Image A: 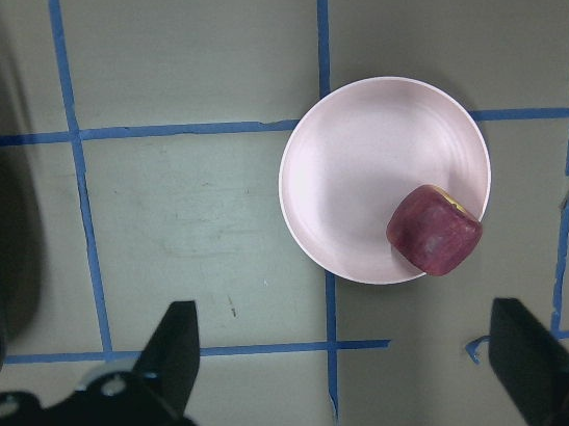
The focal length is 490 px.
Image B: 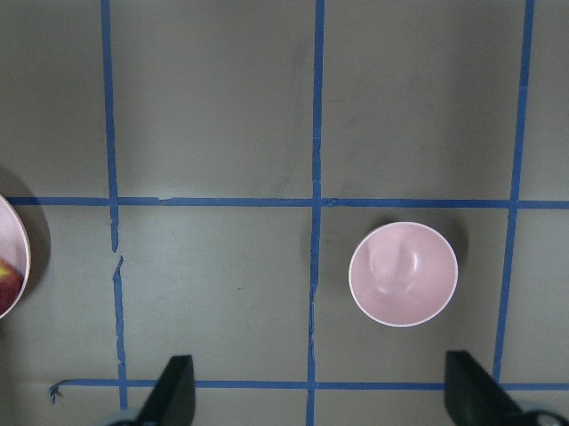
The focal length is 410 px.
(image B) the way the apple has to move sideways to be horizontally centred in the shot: right.
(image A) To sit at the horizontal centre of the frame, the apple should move left.
